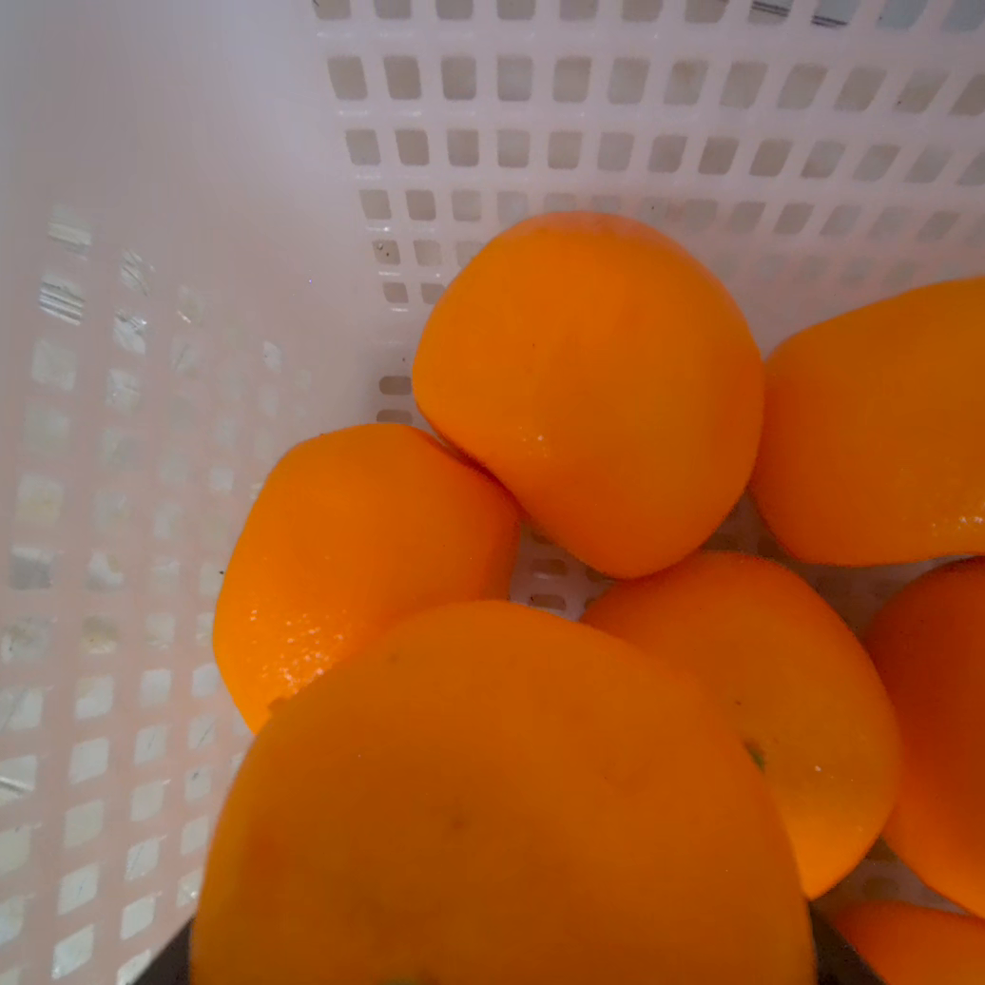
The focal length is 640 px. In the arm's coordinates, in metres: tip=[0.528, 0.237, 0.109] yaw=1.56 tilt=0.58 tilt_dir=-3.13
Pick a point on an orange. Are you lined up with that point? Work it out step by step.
Orange: pixel (506, 944)
Spot straight below the gripper: (480, 926)
Error right in the image ≈ 0.002 m
Error up in the image ≈ 0.012 m, ignoring height (the point only appears below the landing spot because of the viewpoint)
Image right, in the arm's axes = (cos(yaw), sin(yaw)) = (cos(1.56), sin(1.56)) = (0.011, 1.000)
Image up, in the arm's axes = (-sin(yaw), cos(yaw)) = (-1.000, 0.011)
Move = error right × image right + error up × image up = 0.002 × (0.011, 1.000) + 0.012 × (-1.000, 0.011) = (-0.012, 0.002) m
Target = tip + move = (0.528, 0.237) + (-0.012, 0.002) = (0.516, 0.239) m
Distance to move = √((-0.012)² + 0.002²) = 0.012 m
Lined up (within 0.02 m)? 0.012 < 0.02, so yes
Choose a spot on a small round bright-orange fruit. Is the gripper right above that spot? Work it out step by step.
Small round bright-orange fruit: pixel (728, 615)
Spot straight below the gripper: (480, 926)
Error right in the image ≈ 0.048 m
Error up in the image ≈ 0.045 m
Image right, in the arm's axes = (cos(yaw), sin(yaw)) = (cos(1.56), sin(1.56)) = (0.011, 1.000)
Image up, in the arm's axes = (-sin(yaw), cos(yaw)) = (-1.000, 0.011)
Move = error right × image right + error up × image up = 0.048 × (0.011, 1.000) + 0.045 × (-1.000, 0.011) = (-0.044, 0.048) m
Target = tip + move = (0.528, 0.237) + (-0.044, 0.048) = (0.484, 0.285) m
Distance to move = √((-0.044)² + 0.048²) = 0.065 m
Lined up (within 0.02 m)? 0.065 ≥ 0.02, so no
